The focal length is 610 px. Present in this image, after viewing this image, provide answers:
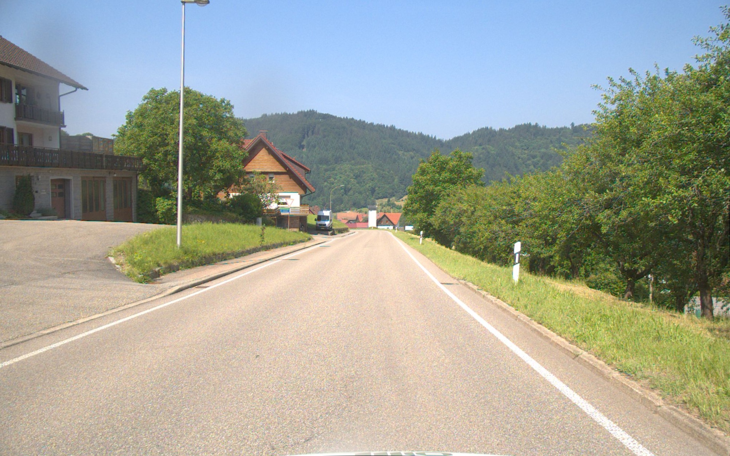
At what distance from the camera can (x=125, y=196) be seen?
174ft

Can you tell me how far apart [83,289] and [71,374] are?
23.7 feet

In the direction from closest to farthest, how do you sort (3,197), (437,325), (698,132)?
(437,325), (698,132), (3,197)

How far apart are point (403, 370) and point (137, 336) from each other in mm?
4069

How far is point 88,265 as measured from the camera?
16223 millimetres

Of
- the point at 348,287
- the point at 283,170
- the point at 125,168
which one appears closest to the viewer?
the point at 348,287

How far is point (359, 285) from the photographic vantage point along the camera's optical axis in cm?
1572

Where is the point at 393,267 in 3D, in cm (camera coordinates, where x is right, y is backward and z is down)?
(80, -2213, 149)

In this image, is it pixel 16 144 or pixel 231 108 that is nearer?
pixel 16 144

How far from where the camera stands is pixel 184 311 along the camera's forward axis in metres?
11.1

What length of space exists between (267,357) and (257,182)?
59714mm

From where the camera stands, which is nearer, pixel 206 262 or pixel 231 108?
pixel 206 262

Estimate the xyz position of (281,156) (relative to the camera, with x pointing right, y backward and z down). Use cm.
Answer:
(-1097, -7540, -790)

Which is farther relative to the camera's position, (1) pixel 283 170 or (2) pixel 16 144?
(1) pixel 283 170

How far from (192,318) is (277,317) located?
4.65ft

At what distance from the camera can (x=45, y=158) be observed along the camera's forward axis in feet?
121

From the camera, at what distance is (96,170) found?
145 feet

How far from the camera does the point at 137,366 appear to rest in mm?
6725

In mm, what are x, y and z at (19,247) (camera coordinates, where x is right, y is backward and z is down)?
(-10076, -17625, 623)

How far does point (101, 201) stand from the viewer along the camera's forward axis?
46.3m

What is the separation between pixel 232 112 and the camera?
55686mm

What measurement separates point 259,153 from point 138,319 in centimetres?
6718

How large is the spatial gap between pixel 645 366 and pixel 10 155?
129 feet
